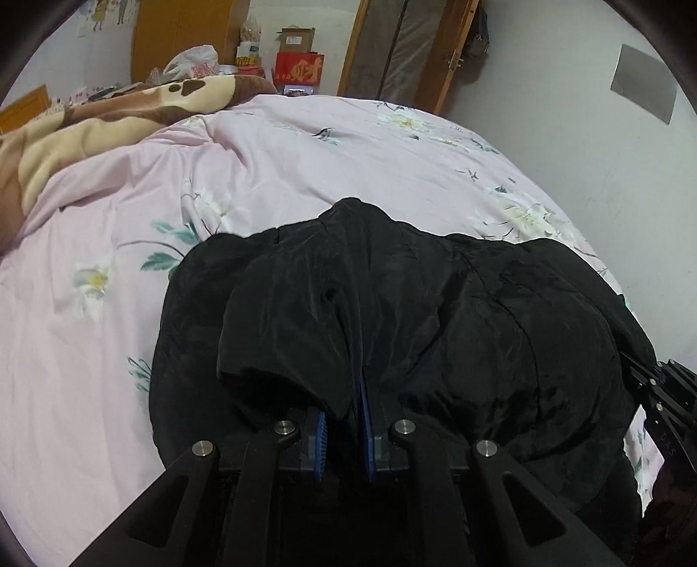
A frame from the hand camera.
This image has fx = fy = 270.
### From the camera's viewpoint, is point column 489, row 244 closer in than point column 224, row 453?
No

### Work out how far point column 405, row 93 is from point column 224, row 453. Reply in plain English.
Just about 317.0 centimetres.

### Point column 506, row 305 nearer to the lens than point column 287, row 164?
Yes

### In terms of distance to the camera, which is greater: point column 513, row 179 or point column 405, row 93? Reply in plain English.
Point column 405, row 93 is more distant.

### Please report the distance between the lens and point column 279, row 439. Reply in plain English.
About 7.0 centimetres from the camera.

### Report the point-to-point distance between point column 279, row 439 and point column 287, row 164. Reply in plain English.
Around 40.1 centimetres.

